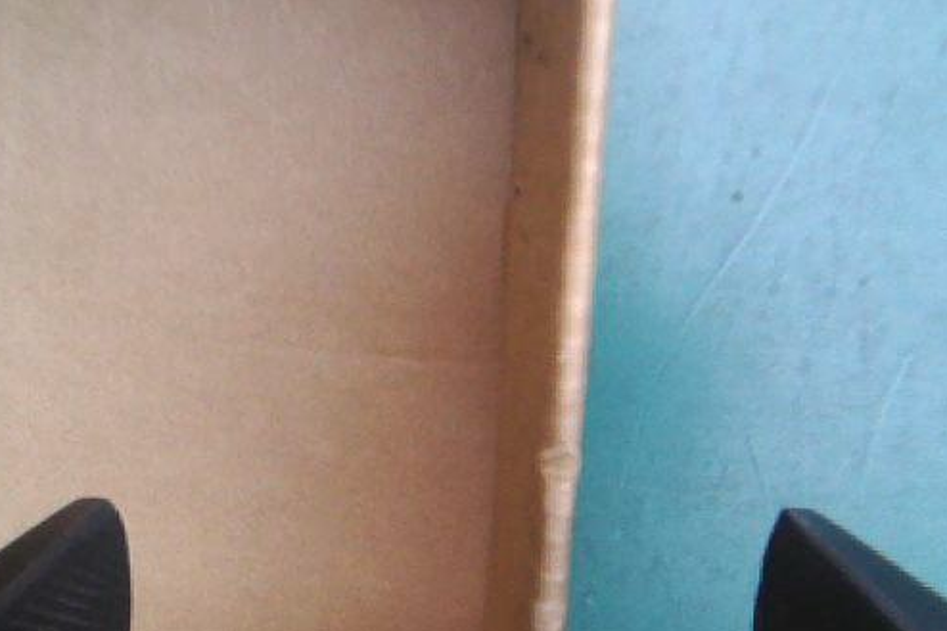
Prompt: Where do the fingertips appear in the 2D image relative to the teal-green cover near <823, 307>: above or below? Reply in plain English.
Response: In the 2D image, the fingertips are below the teal-green cover near <823, 307>.

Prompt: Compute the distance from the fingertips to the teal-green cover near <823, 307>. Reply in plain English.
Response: The teal-green cover near <823, 307> is located 11.5 cm from the end effector's fingertips.

